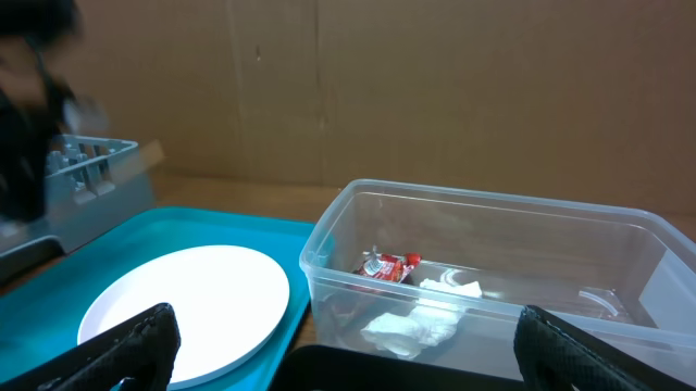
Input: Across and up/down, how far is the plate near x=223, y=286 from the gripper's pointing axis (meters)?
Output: left by 0.132, down by 0.176
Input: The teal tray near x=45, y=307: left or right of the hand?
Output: left
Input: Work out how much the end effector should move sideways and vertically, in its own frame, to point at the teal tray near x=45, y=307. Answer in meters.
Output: left by 0.308, down by 0.183
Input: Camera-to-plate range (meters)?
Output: 0.378
